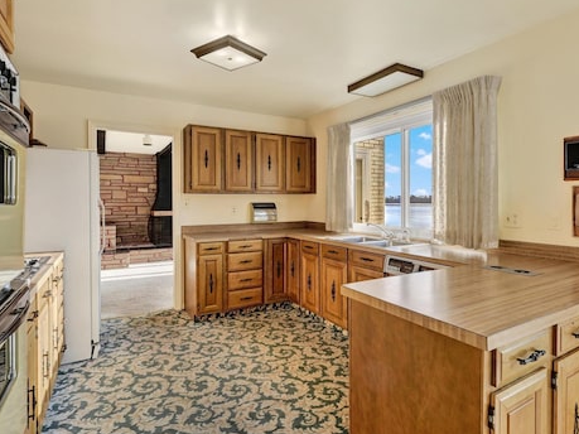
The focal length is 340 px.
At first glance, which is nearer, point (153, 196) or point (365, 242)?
point (365, 242)

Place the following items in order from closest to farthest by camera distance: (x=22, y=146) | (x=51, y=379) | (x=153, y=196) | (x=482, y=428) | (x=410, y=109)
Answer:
(x=482, y=428), (x=22, y=146), (x=51, y=379), (x=410, y=109), (x=153, y=196)

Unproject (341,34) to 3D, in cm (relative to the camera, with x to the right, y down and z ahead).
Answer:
(40, -138, 251)

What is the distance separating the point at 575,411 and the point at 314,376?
5.35 feet

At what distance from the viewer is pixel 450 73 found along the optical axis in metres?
2.92

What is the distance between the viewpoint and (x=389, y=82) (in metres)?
3.31

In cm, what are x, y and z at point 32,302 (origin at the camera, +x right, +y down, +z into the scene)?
(-125, 41, 174)

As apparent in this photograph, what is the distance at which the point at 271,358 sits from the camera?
294 centimetres

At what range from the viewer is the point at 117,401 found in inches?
94.3

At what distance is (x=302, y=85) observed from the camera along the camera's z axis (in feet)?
11.9

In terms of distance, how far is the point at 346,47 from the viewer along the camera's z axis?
2726mm

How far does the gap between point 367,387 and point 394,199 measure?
8.44 feet

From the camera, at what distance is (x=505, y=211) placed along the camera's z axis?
8.40 feet

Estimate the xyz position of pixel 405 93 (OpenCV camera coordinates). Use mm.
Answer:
(1201, -1272, 3422)

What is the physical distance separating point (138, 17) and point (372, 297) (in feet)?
7.63

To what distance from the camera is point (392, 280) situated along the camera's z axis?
1798 millimetres

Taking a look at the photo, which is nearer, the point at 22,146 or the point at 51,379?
the point at 22,146

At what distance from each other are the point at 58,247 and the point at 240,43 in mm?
2208

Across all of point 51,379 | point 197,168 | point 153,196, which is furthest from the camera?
point 153,196

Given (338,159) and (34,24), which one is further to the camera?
(338,159)

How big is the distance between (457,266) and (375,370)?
1.09 meters

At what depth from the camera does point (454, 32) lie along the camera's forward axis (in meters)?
2.44

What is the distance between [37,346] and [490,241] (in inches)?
117
